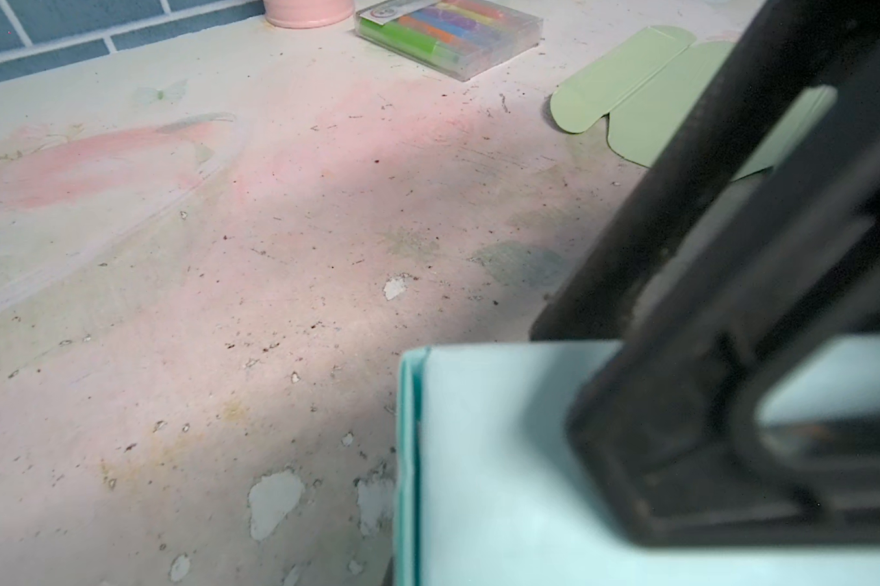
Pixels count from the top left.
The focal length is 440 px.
Shift the hand to face the label at pixel (406, 8): how much over and up or down? Measure in cm. Round it. Say it as you would aloud.
One centimetre left and fifteen centimetres up
Shift the hand to face the marker box at pixel (447, 32): how much over and up or down? Measure in cm. Round it. Say it as you would aloud.
Three centimetres right and twelve centimetres up
Along the tool's pointing axis, how far past the tip is the label at pixel (406, 8)? Measure in cm. Round it. Say it as you would aloud.
Forty-two centimetres
After a 20 centimetres push forward along its pointing axis, is the end effector still shy of the marker box at pixel (447, 32)?
Yes
